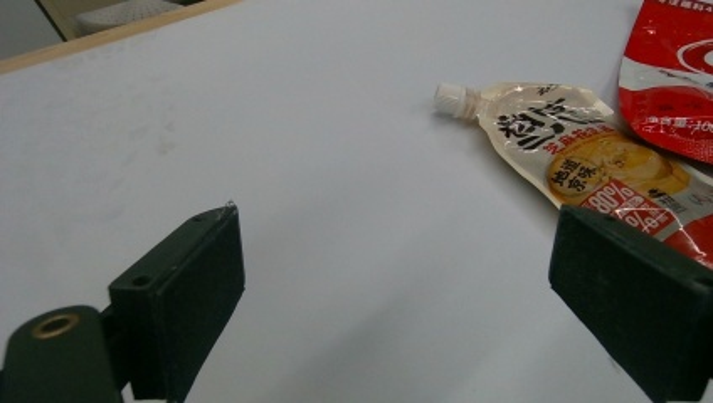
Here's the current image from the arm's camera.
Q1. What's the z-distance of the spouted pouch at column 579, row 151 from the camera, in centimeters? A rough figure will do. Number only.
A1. 19

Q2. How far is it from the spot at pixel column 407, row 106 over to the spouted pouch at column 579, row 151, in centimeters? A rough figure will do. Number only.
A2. 11

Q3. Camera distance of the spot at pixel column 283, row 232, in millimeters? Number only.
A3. 188

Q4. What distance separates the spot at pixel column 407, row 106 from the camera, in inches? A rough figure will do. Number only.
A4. 10

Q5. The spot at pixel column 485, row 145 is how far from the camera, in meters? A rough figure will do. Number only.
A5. 0.22

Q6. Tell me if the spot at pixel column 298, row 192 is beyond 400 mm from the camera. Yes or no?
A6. No

